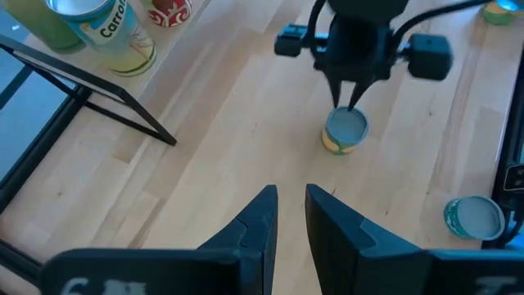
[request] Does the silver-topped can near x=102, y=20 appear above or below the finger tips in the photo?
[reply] above
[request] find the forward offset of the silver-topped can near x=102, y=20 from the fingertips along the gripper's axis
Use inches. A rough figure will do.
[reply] 8 inches
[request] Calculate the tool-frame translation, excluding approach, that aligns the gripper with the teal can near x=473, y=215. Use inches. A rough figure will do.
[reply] right: 12 inches, down: 7 inches
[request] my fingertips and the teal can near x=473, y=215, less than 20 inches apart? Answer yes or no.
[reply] yes
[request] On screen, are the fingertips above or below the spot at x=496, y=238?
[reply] above
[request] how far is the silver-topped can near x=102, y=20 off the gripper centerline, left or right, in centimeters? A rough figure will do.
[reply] left: 17 centimeters
